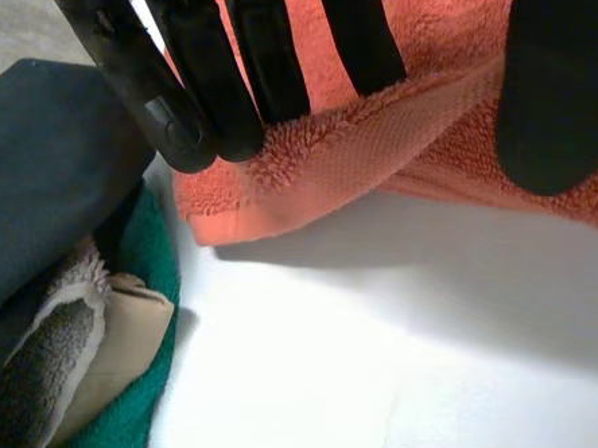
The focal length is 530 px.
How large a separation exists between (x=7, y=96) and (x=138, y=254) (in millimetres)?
93

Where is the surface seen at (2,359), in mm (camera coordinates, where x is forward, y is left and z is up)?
(200, 108, -49)

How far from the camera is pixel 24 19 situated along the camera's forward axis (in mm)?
586

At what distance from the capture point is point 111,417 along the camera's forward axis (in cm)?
24.1

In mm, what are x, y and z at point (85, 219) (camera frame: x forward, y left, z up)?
(226, 89, 2)

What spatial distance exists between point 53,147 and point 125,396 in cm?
11.5

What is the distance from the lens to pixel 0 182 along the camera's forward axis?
0.743 ft

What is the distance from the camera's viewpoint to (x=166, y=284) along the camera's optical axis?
10.02 inches

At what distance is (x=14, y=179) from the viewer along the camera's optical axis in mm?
227

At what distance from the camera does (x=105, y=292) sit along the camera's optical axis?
0.222 metres

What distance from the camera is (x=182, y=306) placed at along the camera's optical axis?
24.7 centimetres

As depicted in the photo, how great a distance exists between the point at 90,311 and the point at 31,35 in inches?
19.53

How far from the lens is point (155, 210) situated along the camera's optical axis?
27.5 cm

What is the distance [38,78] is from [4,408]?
0.458 ft

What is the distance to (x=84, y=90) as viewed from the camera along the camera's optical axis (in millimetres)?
244

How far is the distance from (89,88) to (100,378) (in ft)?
0.426

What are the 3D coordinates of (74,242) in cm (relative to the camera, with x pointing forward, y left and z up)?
(22.4, 9.2, -0.8)

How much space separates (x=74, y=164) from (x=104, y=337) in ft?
0.246
